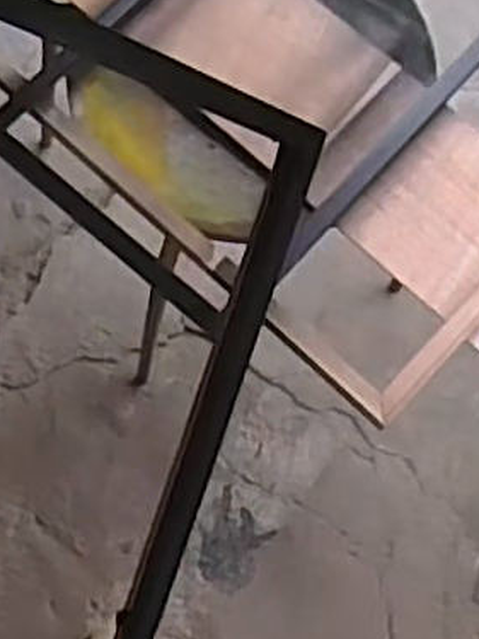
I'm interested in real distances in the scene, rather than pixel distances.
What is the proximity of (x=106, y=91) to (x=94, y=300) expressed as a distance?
0.43 meters

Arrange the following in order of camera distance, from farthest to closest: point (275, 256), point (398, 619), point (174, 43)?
point (398, 619)
point (174, 43)
point (275, 256)

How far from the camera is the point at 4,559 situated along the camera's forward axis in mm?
1316

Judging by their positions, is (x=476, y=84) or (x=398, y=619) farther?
(x=476, y=84)

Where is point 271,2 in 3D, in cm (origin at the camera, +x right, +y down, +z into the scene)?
(3.3, -32.7, 105.4)

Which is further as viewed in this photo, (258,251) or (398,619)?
(398,619)

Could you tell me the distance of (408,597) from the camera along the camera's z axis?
1.35m

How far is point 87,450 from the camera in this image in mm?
1356

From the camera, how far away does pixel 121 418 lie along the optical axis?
4.463 feet

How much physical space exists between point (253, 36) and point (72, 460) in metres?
0.62

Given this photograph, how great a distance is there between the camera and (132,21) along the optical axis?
1040 mm

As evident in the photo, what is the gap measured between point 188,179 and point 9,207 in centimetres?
46.6

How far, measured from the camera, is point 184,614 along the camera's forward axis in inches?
51.90

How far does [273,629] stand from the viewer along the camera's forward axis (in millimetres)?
1323

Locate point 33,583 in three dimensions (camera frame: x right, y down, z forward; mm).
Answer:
(-265, 339, 1306)

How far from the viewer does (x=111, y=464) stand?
134.8cm

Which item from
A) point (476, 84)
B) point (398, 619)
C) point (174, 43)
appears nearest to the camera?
point (174, 43)

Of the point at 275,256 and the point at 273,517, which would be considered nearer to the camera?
the point at 275,256

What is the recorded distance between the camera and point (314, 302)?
4.730 ft

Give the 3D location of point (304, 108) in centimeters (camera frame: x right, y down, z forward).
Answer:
(6.3, -20.9, 101.5)

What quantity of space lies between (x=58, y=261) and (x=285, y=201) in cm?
81.1

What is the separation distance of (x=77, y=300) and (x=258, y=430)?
306mm

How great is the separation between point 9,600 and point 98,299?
0.42 meters
